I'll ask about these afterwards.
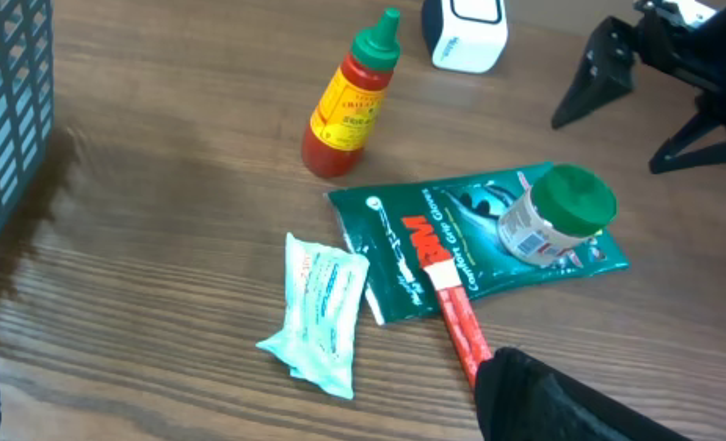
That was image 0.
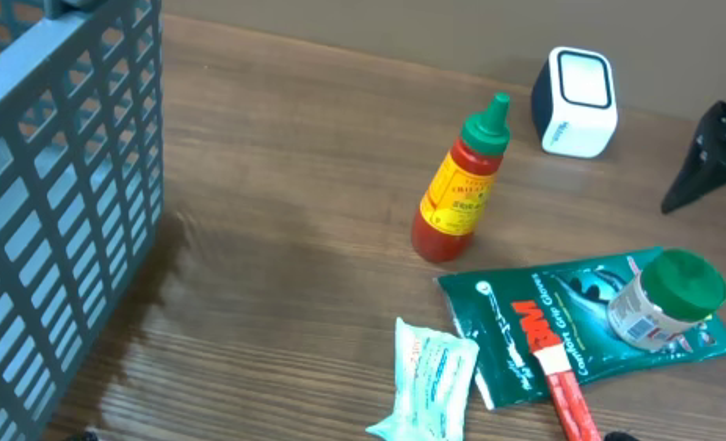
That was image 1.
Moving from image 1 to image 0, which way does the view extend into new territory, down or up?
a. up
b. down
b
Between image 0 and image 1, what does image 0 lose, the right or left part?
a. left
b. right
a
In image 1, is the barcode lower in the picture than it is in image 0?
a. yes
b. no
a
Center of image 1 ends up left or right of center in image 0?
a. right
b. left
b
